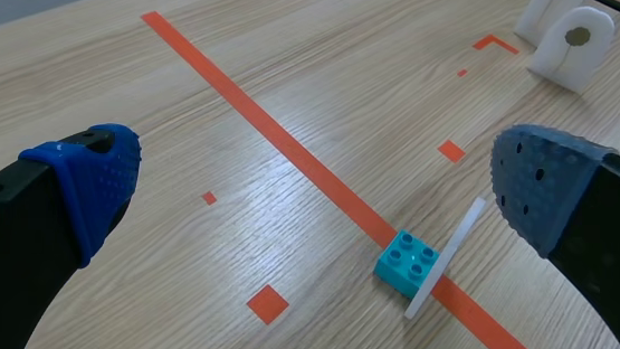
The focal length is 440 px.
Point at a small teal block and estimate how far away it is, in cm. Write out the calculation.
Position in the image: (406, 262)
Edges: (391, 285), (420, 241)
Size in the image = √((420 - 391)² + (285 - 241)²) = 53 px
Actual size ≈ 3.6 cm
Depth = focal length · actual size / size in the image = 440 · 3.6 / 53 = 29.9 cm
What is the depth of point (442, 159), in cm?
38.3
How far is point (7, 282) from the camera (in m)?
0.07
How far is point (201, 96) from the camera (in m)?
0.40
